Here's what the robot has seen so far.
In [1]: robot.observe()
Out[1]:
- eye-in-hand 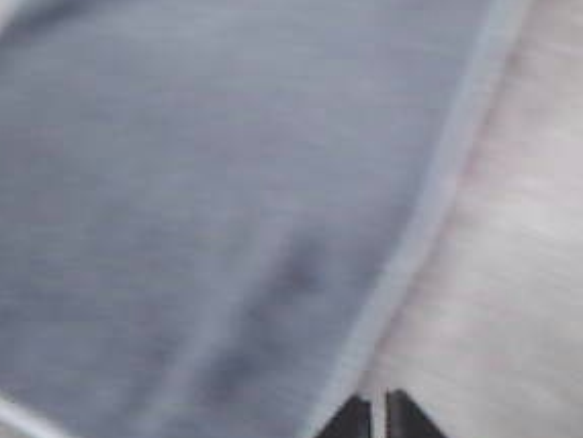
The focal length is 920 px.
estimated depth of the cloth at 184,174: 357 millimeters
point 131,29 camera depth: 407 millimeters
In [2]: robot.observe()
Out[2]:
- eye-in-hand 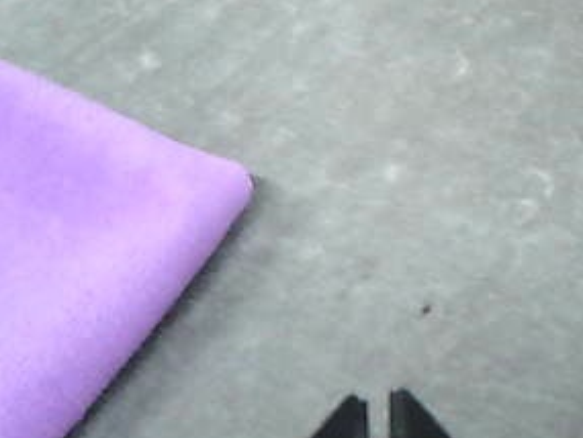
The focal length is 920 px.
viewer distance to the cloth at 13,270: 309 millimeters
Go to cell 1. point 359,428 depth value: 112 millimeters
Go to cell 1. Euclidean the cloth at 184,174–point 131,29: 86 millimeters
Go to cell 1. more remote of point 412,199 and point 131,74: point 131,74
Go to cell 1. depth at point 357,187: 337 millimeters
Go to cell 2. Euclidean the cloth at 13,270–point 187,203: 63 millimeters
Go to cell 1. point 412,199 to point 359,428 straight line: 222 millimeters
